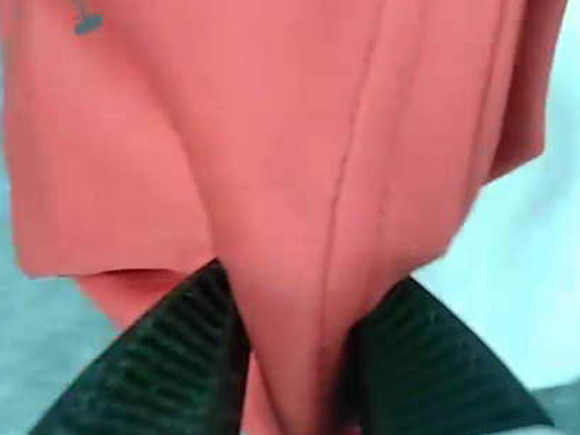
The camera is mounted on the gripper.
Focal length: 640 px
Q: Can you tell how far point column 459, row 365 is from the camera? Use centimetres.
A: 9.6 centimetres
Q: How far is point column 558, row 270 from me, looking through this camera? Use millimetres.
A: 216 millimetres
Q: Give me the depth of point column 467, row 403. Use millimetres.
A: 89 millimetres
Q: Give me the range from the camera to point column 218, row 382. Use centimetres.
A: 9.7 centimetres
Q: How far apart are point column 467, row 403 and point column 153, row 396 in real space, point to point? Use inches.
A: 1.7 inches
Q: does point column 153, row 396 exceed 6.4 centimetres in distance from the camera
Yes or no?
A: yes
